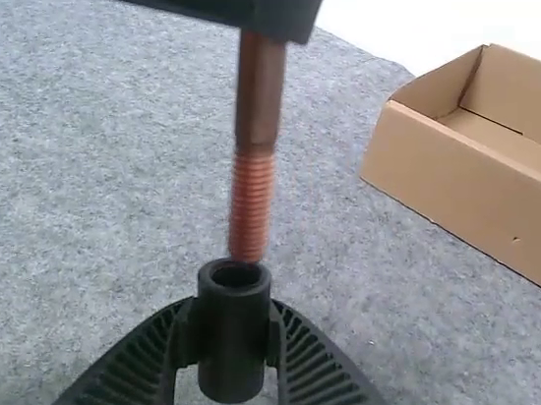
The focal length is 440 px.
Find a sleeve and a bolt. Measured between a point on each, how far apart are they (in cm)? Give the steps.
Sleeve: pixel (229, 342), depth ≈ 11.8 cm
Bolt: pixel (256, 161), depth ≈ 10.4 cm
Difference across the image ≈ 4.6 cm
Depth difference = 11.8 − 10.4 = 1.4 cm
Distance = √(difference across the image² + depth difference²) = √(4.6² + 1.4²) = 4.8 cm
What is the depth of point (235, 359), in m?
0.121
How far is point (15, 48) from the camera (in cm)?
43.3
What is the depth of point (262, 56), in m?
0.091
